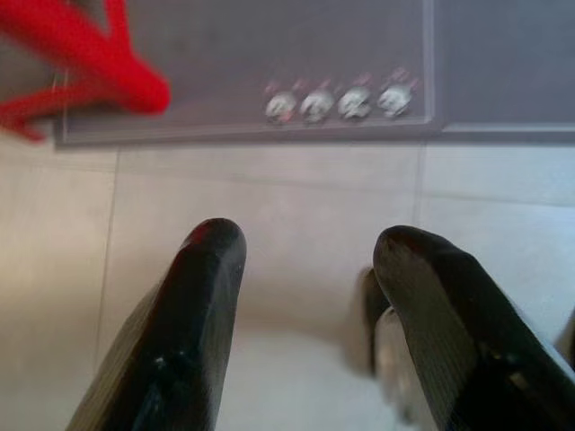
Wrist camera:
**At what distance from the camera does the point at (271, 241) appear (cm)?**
67.8 centimetres

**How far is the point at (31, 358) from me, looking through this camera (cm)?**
83.7 centimetres

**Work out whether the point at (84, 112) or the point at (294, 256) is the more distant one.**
The point at (84, 112)

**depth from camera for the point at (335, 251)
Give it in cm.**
65.0 centimetres

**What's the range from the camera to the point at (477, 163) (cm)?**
59.0 centimetres

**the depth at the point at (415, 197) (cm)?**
61.5 centimetres

